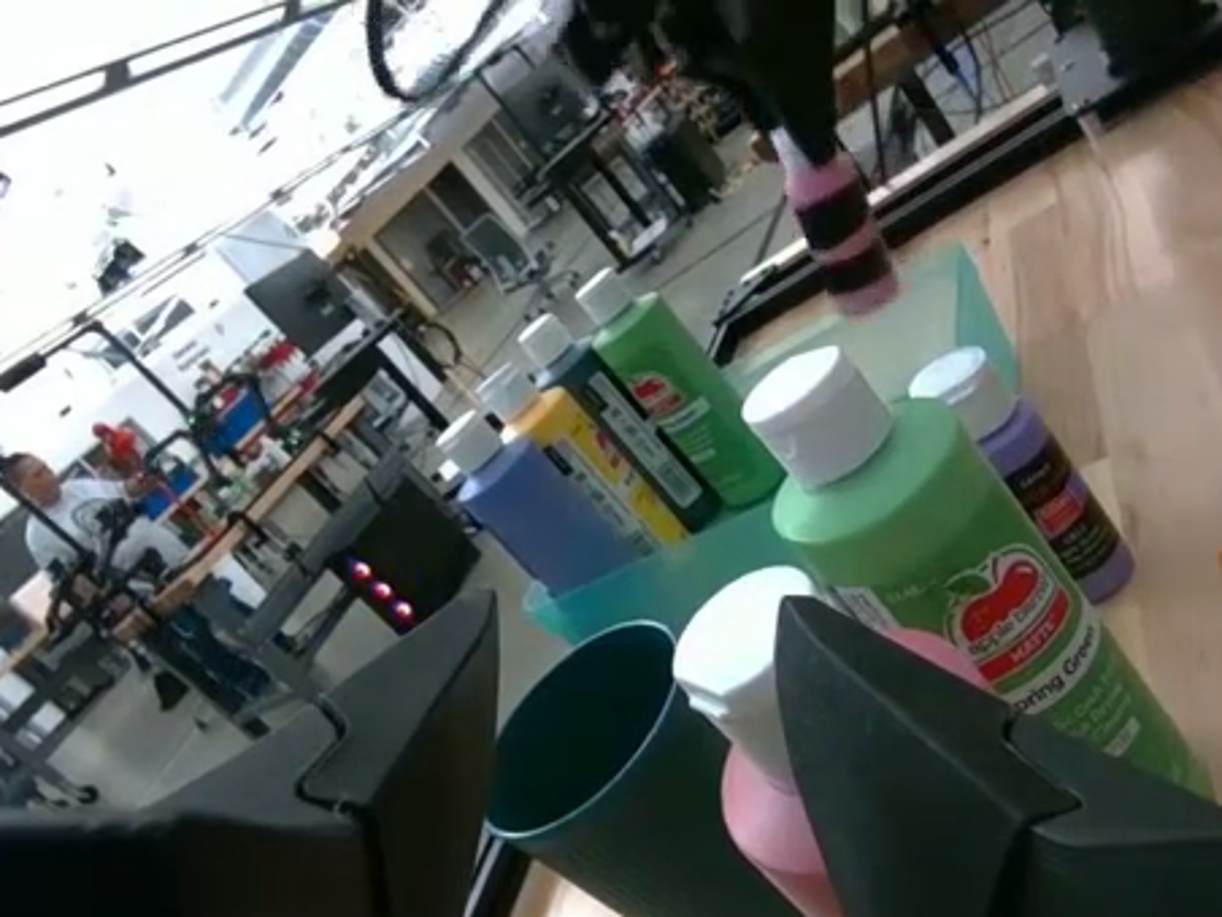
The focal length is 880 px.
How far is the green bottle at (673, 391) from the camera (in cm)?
51.9
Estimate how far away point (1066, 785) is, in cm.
6.2
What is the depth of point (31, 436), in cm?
347.4
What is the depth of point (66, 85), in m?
2.802
